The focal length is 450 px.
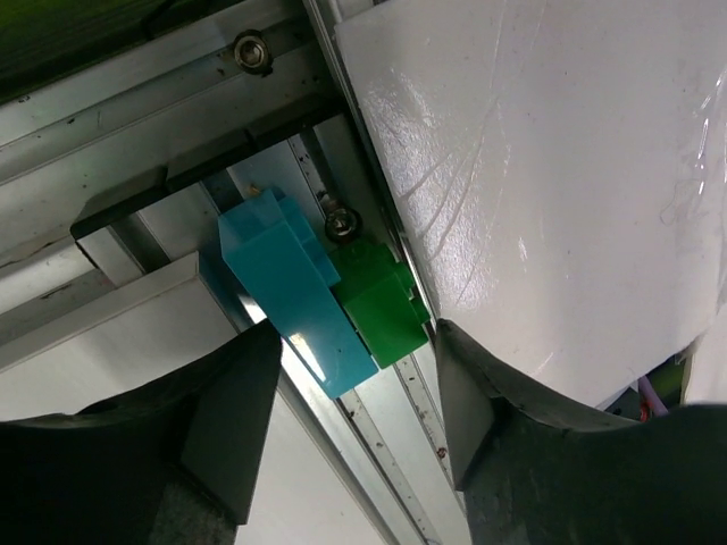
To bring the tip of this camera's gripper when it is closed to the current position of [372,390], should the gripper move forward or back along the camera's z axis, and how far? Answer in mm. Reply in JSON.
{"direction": "forward", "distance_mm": 52}

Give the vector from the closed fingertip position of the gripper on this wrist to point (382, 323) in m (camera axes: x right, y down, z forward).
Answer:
(0.009, -0.002, -0.009)

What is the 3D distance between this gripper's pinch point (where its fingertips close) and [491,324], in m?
0.051

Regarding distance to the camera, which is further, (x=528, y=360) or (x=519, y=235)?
(x=528, y=360)

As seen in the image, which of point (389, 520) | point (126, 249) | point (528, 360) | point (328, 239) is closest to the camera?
point (126, 249)

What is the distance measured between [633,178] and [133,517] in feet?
0.567

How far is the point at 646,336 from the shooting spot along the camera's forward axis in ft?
0.662

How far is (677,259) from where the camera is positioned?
0.187 meters

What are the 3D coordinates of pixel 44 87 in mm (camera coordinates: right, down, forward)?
(-101, -56, 136)

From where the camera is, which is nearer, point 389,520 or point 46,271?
point 46,271

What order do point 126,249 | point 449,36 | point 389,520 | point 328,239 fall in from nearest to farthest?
point 449,36, point 126,249, point 328,239, point 389,520

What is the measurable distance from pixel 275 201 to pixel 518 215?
0.256 feet

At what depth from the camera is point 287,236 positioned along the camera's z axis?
11.7 cm

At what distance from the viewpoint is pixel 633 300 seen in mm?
187

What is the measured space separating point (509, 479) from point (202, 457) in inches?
2.17

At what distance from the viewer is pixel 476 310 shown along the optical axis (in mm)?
158

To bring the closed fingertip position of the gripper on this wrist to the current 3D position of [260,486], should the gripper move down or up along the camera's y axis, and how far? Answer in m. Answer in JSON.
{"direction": "down", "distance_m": 0.066}

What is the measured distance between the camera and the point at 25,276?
0.129 metres

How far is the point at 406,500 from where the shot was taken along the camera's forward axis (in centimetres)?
24.8

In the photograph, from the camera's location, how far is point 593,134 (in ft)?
0.470

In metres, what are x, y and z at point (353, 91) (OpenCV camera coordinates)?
(-0.005, -0.045, 0.112)

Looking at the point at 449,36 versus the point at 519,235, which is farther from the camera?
the point at 519,235

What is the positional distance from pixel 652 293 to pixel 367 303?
0.438 feet

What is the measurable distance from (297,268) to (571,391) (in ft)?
0.474

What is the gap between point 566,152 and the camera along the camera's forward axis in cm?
14.3

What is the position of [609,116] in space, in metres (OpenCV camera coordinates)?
(0.076, -0.049, 0.142)

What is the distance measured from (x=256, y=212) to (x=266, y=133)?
27 mm
